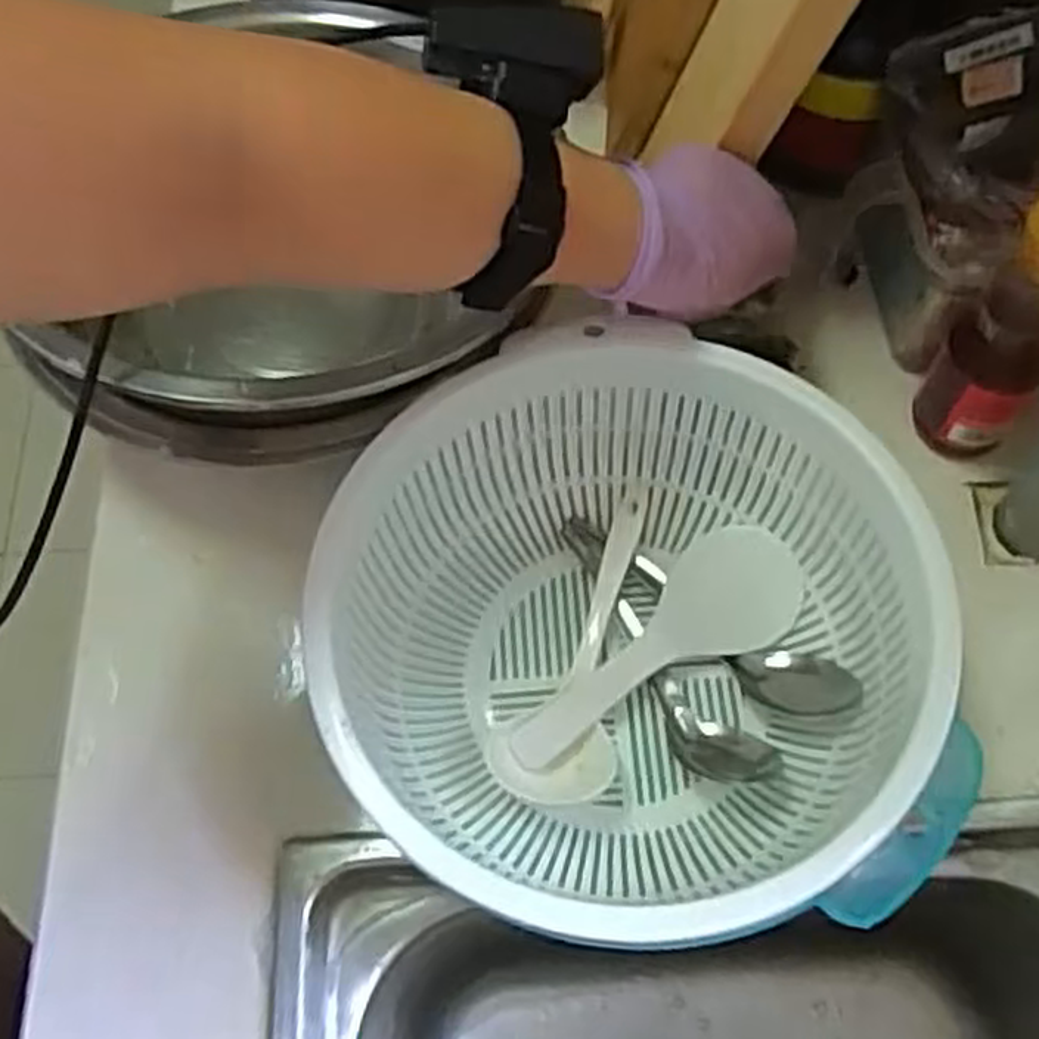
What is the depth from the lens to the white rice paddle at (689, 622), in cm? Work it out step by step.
Edges: (510, 738), (804, 575)
True size parallel to the image plane ≈ 17.0 cm
Apparent size = √((804 − 510)² + (738 − 575)²) = 336 px
Focal length ≈ 1070 px
Distance from the camera = focal length × true size / apparent size = 1070 × 17.0 / 336 = 54.1 cm
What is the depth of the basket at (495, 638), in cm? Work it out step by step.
Edges: (302, 642), (964, 642)
True size parallel to the image plane ≈ 30.8 cm
Apparent size = 964 − 302 = 662 px
Distance from the camera = focal length × true size / apparent size = 1070 × 30.8 / 662 = 49.8 cm
